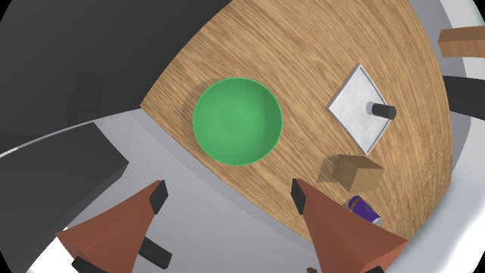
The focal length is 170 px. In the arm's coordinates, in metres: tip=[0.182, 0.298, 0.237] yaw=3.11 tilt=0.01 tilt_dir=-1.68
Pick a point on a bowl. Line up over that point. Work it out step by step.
Bowl: at (237, 121)
Spot straight below the gripper: (235, 121)
Error right in the image ≈ 0.004 m
Error up in the image ≈ -0.002 m
Image right, in the arm's axes = (cos(yaw), sin(yaw)) = (cos(3.11), sin(3.11)) = (-1.000, 0.032)
Image up, in the arm's axes = (-sin(yaw), cos(yaw)) = (-0.032, -1.000)
Move = error right · image right + error up · image up = 0.004 · (-1.000, 0.032) + (-0.002) · (-0.032, -1.000) = (-0.004, 0.002) m
New position = tip + move = (0.182, 0.298) + (-0.004, 0.002) = (0.178, 0.300) m
Length of the move = √((-0.004)² + 0.002²) = 0.004 m
Lined up already (within 0.02 m)? 0.004 < 0.02, so yes
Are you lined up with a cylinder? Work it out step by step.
Cylinder: at (384, 111)
Spot straight below the gripper: (235, 121)
Error right in the image ≈ 0.379 m
Error up in the image ≈ 0.038 m
Image right, in the arm's axes = (cos(yaw), sin(yaw)) = (cos(3.11), sin(3.11)) = (-1.000, 0.032)
Image up, in the arm's axes = (-sin(yaw), cos(yaw)) = (-0.032, -1.000)
Move = error right · image right + error up · image up = 0.379 · (-1.000, 0.032) + 0.038 · (-0.032, -1.000) = (-0.380, -0.026) m
New position = tip + move = (0.182, 0.298) + (-0.380, -0.026) = (-0.198, 0.272) m
Length of the move = √((-0.380)² + (-0.026)²) = 0.381 m
Lined up (within 0.02 m)? 0.381 ≥ 0.02, so no
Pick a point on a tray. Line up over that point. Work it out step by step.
Tray: at (359, 109)
Spot straight below the gripper: (235, 121)
Error right in the image ≈ 0.329 m
Error up in the image ≈ 0.031 m
Image right, in the arm's axes = (cos(yaw), sin(yaw)) = (cos(3.11), sin(3.11)) = (-1.000, 0.032)
Image up, in the arm's axes = (-sin(yaw), cos(yaw)) = (-0.032, -1.000)
Move = error right · image right + error up · image up = 0.329 · (-1.000, 0.032) + 0.031 · (-0.032, -1.000) = (-0.330, -0.020) m
New position = tip + move = (0.182, 0.298) + (-0.330, -0.020) = (-0.148, 0.278) m
Length of the move = √((-0.330)² + (-0.020)²) = 0.331 m
Lined up already (within 0.02 m)? 0.331 ≥ 0.02, so no
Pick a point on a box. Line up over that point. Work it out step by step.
Box: at (357, 173)
Spot straight below the gripper: (235, 121)
Error right in the image ≈ 0.274 m
Error up in the image ≈ -0.104 m
Image right, in the arm's axes = (cos(yaw), sin(yaw)) = (cos(3.11), sin(3.11)) = (-1.000, 0.032)
Image up, in the arm's axes = (-sin(yaw), cos(yaw)) = (-0.032, -1.000)
Move = error right · image right + error up · image up = 0.274 · (-1.000, 0.032) + (-0.104) · (-0.032, -1.000) = (-0.271, 0.113) m
New position = tip + move = (0.182, 0.298) + (-0.271, 0.113) = (-0.089, 0.411) m
Length of the move = √((-0.271)² + 0.113²) = 0.294 m
Lined up already (within 0.02 m)? 0.294 ≥ 0.02, so no
